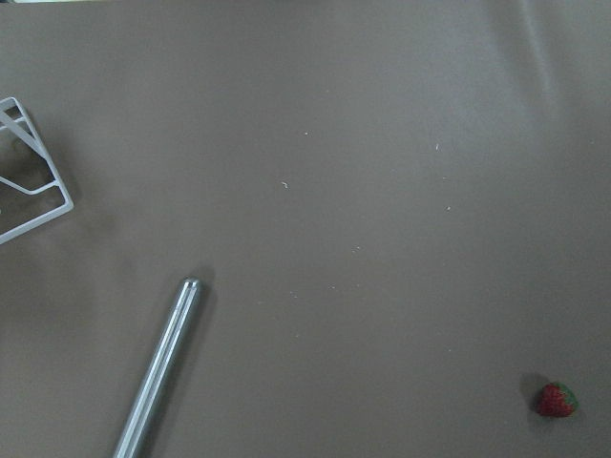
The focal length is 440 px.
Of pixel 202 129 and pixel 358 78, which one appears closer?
pixel 202 129

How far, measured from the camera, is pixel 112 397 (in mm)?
400

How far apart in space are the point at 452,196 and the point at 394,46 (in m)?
0.191

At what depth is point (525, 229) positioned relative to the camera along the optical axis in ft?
1.593

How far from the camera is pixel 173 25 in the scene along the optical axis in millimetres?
495

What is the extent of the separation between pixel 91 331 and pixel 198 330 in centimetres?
9.7

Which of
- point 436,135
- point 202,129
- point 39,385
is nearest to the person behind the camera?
point 39,385

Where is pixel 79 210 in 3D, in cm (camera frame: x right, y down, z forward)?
(-22.2, -2.1, 43.6)

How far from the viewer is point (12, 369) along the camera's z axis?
0.396 m

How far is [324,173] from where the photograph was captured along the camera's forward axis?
1.557 ft

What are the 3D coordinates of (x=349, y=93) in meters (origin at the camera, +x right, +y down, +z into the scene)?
(0.049, -0.156, 0.501)

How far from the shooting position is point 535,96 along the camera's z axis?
0.528 metres

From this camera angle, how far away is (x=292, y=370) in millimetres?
423

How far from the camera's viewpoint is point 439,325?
45.0 cm

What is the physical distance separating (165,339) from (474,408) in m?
0.304

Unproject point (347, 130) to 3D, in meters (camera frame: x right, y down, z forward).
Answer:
(0.046, -0.112, 0.490)

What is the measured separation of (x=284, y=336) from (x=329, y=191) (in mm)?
157

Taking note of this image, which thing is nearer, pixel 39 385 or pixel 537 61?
pixel 39 385

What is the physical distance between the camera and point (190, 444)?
0.398m

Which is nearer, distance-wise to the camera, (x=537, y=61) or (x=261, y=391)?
(x=261, y=391)

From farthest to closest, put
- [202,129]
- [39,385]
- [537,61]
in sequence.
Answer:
[537,61], [202,129], [39,385]

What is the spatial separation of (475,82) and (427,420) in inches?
14.95

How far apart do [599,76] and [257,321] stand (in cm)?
50.8
